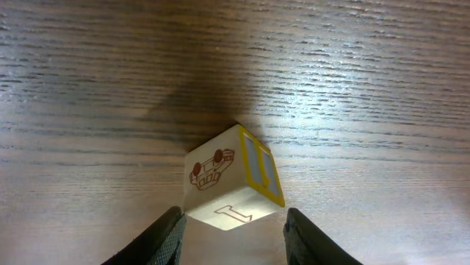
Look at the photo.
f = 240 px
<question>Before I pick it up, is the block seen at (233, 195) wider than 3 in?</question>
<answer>No.</answer>
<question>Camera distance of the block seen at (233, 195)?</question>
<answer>3 in.</answer>
